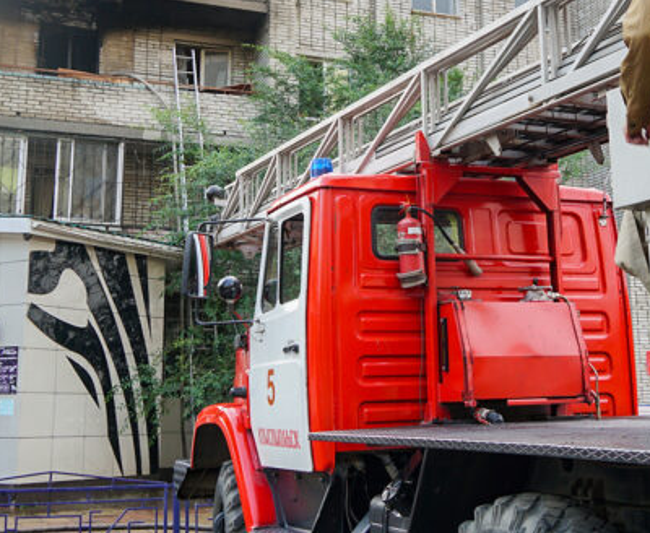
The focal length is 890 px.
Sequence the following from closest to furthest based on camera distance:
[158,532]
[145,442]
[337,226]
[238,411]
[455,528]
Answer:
[455,528]
[337,226]
[238,411]
[158,532]
[145,442]

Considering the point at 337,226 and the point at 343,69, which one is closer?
the point at 337,226

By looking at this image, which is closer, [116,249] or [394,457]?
[394,457]

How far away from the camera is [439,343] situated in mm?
5458

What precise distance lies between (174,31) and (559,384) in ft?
51.7

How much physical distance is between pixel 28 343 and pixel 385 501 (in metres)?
10.2

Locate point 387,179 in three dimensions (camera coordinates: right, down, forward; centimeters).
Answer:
(41, -57, 581)

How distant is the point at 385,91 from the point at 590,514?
3.97 meters

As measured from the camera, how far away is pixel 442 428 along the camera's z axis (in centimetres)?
487

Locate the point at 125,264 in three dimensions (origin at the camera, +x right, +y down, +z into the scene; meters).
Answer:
(-3.28, -0.04, 14.81)

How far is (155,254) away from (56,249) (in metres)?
1.68

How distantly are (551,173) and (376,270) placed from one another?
1.53m

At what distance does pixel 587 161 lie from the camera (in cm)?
1648

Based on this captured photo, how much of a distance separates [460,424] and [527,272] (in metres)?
1.32

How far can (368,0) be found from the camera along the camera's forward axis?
64.8 feet

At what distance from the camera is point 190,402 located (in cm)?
1426

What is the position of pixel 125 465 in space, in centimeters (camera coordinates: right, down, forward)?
(-316, 316, 1432)

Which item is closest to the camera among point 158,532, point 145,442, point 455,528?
point 455,528

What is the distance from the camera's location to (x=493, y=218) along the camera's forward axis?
6.03m

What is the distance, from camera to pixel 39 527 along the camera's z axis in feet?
37.5

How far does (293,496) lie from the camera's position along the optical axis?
19.8ft

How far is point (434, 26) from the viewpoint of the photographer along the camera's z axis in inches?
791
